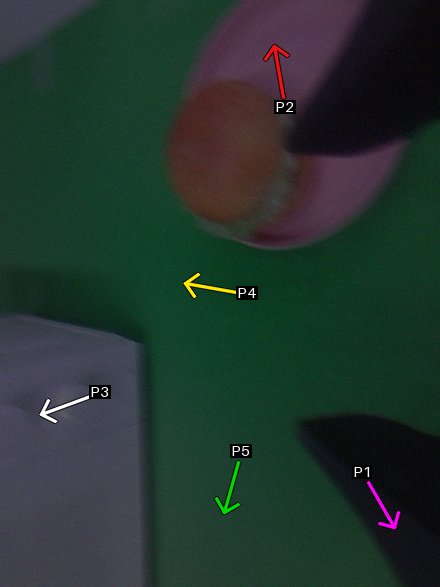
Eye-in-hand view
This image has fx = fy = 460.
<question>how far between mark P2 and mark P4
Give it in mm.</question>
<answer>Taking depth into account, mark P2 and mark P4 are 239 mm apart.</answer>
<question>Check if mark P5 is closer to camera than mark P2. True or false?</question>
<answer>False</answer>
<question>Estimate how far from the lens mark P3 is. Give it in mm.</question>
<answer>The estimated depth of mark P3 from the camera is 440 mm.</answer>
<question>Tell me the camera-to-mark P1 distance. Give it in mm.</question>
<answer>Mark P1 appears at a camera distance of 74 mm.</answer>
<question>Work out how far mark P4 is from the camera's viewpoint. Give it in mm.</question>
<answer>The depth of mark P4 is 496 mm.</answer>
